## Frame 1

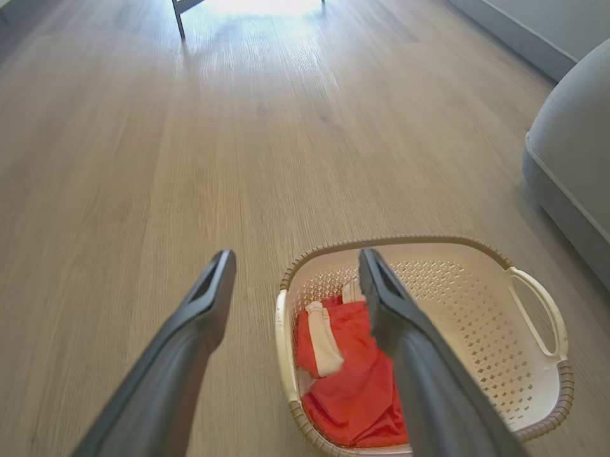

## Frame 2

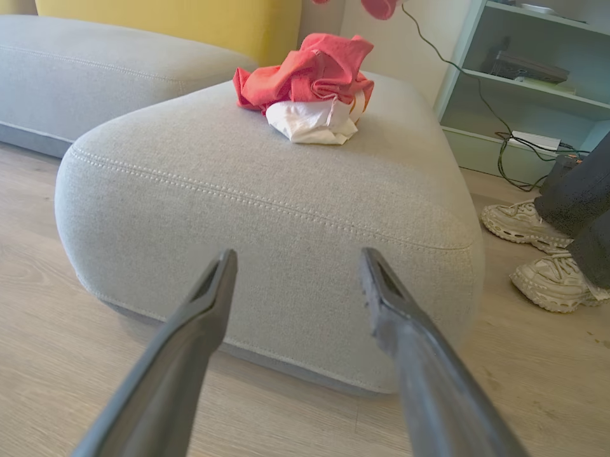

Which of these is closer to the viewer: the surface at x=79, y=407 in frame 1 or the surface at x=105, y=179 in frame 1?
the surface at x=79, y=407 in frame 1

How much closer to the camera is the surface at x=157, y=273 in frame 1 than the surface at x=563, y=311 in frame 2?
21.5 cm

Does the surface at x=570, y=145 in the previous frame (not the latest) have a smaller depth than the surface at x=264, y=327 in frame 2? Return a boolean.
false

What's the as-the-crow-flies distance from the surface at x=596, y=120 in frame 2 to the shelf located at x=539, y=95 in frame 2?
about 32.0 cm

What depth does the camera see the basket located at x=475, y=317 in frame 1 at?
about 44.0 cm

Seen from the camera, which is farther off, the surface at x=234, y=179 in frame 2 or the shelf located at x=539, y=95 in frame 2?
the shelf located at x=539, y=95 in frame 2

